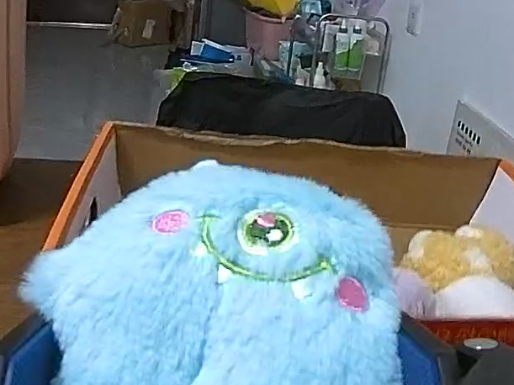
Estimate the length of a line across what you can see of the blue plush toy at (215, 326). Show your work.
Physical size ≈ 7.3 cm
Opposite edges: (60, 347), (397, 303)
Size in the image = √((397 - 60)² + (347 - 303)²) = 340 px
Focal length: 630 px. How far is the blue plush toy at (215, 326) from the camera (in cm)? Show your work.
Distance from the camera = focal length · physical size / size in the image = 630 · 7.3 / 340 = 13.5 cm
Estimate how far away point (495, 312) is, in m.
0.320
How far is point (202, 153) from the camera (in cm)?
48.9
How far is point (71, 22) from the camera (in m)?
4.627
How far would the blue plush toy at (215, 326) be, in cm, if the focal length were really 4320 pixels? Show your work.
Distance from the camera = focal length · physical size / size in the image = 4320 · 7.3 / 340 = 92.8 cm
